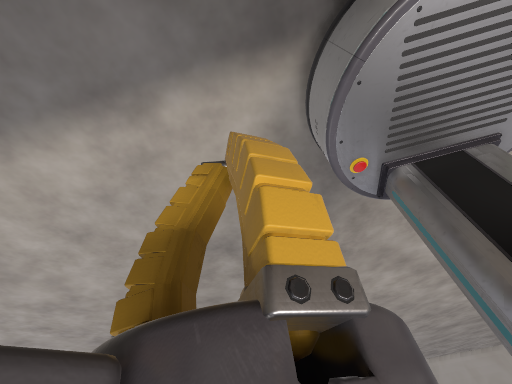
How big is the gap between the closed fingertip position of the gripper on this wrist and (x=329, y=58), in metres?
0.50

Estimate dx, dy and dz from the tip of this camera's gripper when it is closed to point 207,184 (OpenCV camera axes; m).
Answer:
(-0.013, 0.011, -0.018)

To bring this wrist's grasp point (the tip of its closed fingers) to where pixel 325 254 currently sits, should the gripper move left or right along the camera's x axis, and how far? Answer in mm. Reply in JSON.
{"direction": "right", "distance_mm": 26}

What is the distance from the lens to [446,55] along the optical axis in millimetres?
431

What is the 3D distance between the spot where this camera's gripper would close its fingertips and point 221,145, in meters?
0.67

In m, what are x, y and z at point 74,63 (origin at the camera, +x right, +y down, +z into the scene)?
(-0.457, -0.323, 0.580)

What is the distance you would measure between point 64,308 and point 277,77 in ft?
5.96

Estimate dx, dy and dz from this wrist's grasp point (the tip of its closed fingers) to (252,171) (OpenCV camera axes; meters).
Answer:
(0.011, 0.010, -0.077)

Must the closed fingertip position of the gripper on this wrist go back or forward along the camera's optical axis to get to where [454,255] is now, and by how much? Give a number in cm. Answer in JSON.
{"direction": "forward", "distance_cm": 29.5}

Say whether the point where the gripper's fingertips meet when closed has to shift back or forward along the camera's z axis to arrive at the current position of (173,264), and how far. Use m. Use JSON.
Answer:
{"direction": "back", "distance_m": 0.048}

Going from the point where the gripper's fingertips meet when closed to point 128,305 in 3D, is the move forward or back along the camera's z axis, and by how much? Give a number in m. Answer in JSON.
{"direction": "back", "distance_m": 0.057}

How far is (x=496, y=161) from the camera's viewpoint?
1.729 feet

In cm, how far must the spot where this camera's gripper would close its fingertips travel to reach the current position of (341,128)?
44.3

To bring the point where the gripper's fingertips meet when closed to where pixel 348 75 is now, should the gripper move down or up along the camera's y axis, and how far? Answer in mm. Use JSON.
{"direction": "up", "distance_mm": 207}

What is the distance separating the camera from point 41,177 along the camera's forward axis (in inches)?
31.10

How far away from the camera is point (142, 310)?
0.262 feet

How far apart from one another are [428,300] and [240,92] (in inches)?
101.62

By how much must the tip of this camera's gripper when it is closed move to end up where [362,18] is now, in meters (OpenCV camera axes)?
(0.216, -0.317, 0.301)

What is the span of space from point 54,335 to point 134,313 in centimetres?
239.9

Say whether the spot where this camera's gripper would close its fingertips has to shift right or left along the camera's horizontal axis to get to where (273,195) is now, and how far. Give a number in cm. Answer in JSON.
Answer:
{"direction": "right", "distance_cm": 1.6}
